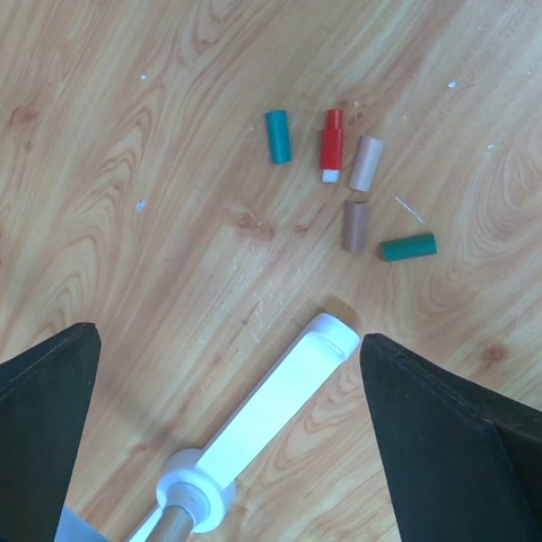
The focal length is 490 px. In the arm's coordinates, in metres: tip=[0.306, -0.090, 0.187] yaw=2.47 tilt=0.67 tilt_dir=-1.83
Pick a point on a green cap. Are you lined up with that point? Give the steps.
Green cap: pixel (278, 127)
Spot straight below the gripper: (313, 237)
Offset right in the picture ≈ -0.024 m
Offset up in the picture ≈ 0.067 m
Picture right, in the arm's axes = (cos(yaw), sin(yaw)) = (cos(2.47), sin(2.47)) = (-0.783, 0.622)
Picture up, in the arm's axes = (-sin(yaw), cos(yaw)) = (-0.622, -0.783)
Move = offset right · picture right + offset up · picture up = -0.024 · (-0.783, 0.622) + 0.067 · (-0.622, -0.783) = (-0.023, -0.067) m
Target = tip + move = (0.306, -0.090) + (-0.023, -0.067) = (0.283, -0.157) m
Distance to move = √((-0.023)² + (-0.067)²) = 0.071 m
Lined up (within 0.02 m)? 0.071 ≥ 0.02, so no
